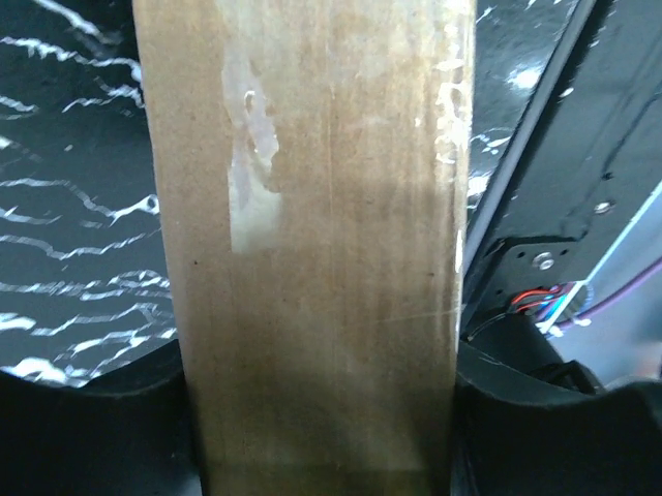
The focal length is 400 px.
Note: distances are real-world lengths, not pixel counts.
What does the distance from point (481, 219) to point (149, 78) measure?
255mm

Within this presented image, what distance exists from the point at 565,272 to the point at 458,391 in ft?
1.02

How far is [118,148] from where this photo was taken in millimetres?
187

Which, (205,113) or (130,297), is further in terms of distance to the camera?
(130,297)

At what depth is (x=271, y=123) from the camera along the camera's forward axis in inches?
2.47

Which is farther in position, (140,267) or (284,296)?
(140,267)

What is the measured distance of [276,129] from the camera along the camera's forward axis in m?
0.06

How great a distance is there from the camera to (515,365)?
0.31 m

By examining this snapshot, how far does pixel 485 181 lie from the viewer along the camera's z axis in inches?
10.06

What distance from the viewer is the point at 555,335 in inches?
16.41

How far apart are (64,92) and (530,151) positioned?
0.815 feet

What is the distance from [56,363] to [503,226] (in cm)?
32.5

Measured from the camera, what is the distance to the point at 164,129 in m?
0.06

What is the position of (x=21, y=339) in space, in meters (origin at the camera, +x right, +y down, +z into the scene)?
(-0.196, 0.055, 0.251)

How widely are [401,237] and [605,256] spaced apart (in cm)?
35.2

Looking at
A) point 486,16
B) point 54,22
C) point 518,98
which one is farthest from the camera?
point 518,98

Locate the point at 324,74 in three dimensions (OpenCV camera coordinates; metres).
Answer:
(-0.001, -0.027, 0.061)

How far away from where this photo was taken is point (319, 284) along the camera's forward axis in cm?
7.0

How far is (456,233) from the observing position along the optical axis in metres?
0.07

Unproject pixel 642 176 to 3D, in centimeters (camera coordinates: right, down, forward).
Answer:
(21.8, -5.3, 28.1)

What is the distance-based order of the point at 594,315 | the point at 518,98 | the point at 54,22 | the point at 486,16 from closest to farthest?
the point at 54,22 < the point at 486,16 < the point at 518,98 < the point at 594,315

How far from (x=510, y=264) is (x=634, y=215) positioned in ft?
0.35

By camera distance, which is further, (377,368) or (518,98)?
(518,98)
